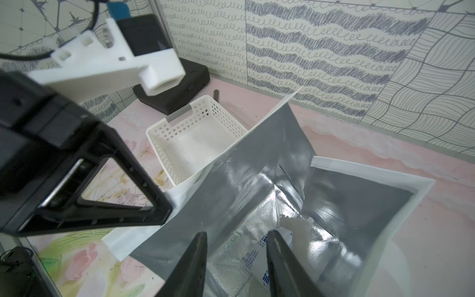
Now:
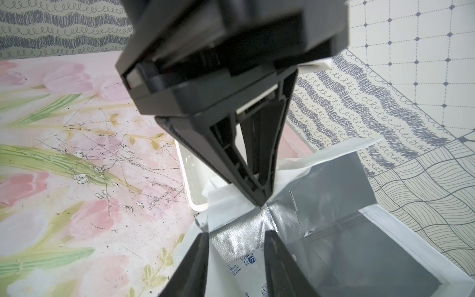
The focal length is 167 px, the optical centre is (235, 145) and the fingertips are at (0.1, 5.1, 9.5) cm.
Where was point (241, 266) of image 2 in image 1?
[258, 250]
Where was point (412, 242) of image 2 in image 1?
[367, 171]
